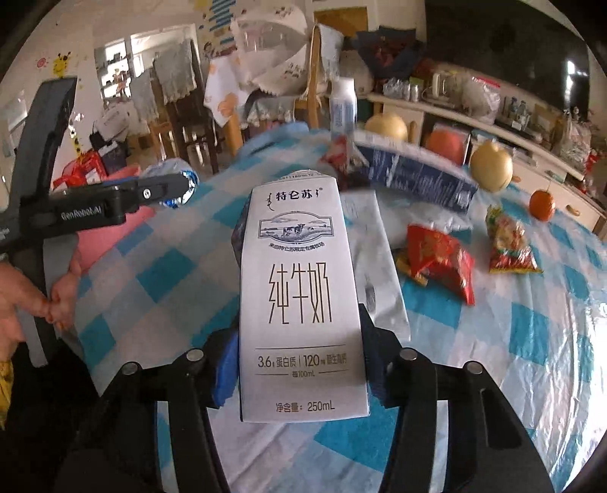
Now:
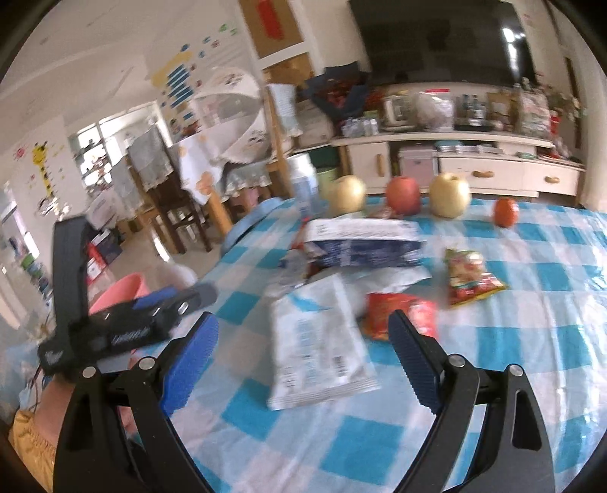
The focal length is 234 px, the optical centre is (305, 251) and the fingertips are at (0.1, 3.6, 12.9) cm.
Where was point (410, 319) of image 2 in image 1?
[455, 264]
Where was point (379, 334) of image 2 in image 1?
[416, 273]
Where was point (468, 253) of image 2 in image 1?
[513, 219]
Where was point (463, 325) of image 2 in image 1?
[499, 295]
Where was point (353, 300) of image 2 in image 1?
[390, 228]
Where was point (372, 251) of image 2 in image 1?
[420, 177]
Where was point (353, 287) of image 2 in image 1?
[393, 213]
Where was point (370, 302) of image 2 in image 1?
[409, 235]
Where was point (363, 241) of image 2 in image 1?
[413, 162]
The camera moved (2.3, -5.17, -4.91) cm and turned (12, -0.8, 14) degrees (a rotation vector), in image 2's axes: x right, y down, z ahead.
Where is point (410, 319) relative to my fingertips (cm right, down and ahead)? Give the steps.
Match in image 1: (455, 264)
Lens distortion: too large to triangulate
Depth ≈ 20.0 cm
Right of the camera ≈ 10.0 cm
Down from the camera ≈ 6.5 cm
From the fingertips = (right, down, depth) - fingertips = (10.0, 6.5, 20.0) - (0.1, 3.6, 12.9) = (9.9, 2.9, 7.1) cm
If I closed now, would that point be between the fingertips? no
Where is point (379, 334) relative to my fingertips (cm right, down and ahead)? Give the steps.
Match in image 1: (416, 273)
Lens distortion: small
Corrected for the turn = (416, 273) rotated by (-12, 0.8, -14) degrees = (432, 294)
Parallax in x = 432 - 379 = 53 px
Pixels from centre = 432 - 305 = 127 px
Depth = (focal length × move right - pixels from centre × move ahead) / parallax = (234 × 2.3 - 127 × (-4.91)) / 53 = (538.2 - (-623.57)) / 53 = 1161.77 / 53 = 21.9 cm
Right of the camera ≈ 7.5 cm
Down from the camera ≈ 8.5 cm
From the fingertips = (right, down, depth) - fingertips = (7.5, 8.5, 21.9) - (0.1, 3.6, 12.9) = (7.4, 4.9, 9.0) cm
If I closed now, would that point be between the fingertips? no
